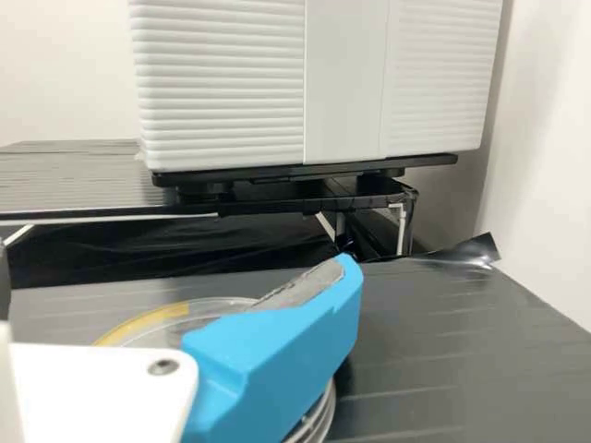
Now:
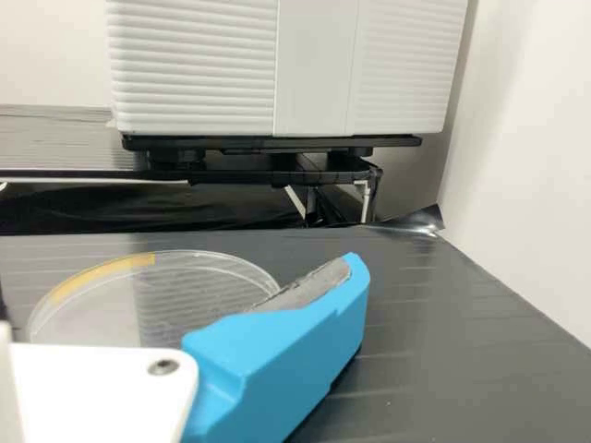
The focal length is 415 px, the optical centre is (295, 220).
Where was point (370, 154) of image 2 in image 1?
[402, 174]
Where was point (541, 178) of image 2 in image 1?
out of view
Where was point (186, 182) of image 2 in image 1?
[216, 214]
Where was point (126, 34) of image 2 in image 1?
[152, 72]
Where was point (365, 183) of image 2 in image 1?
[400, 206]
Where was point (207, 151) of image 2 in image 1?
[235, 182]
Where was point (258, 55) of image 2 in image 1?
[285, 84]
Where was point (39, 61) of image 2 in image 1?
[68, 98]
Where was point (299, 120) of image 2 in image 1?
[330, 146]
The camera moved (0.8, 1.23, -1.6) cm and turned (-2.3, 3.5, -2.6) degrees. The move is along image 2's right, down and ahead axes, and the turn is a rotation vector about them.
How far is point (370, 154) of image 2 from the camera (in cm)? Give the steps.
Same point in image 1: (402, 174)
Lens distortion: small
Without the rotation = (402, 174) rotated by (2.3, -3.5, 2.6) degrees = (378, 162)
Parallax in x = 378 - 370 = 8 px, too small to triangulate
Depth ≈ 53.4 cm
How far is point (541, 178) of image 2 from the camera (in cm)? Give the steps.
Same point in image 1: out of view, so can't triangulate
Depth ≈ 35.3 cm
